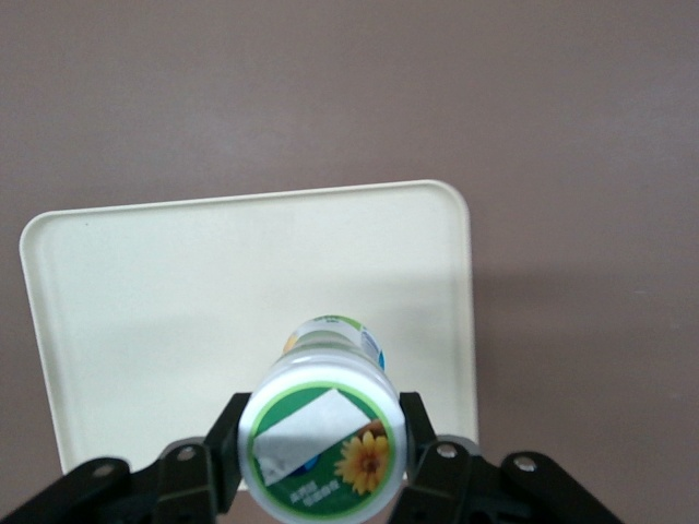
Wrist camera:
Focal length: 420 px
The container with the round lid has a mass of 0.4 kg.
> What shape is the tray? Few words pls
Rectangle with rounded corners
> i need the depth for the tray at pixel (198, 296)
(Unit: m) Reply in plain English.
I'd say 0.377 m.
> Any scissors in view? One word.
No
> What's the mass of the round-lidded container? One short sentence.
The container's mass is 0.4 kg.
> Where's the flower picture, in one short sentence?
The flower picture is on the lid of the container.
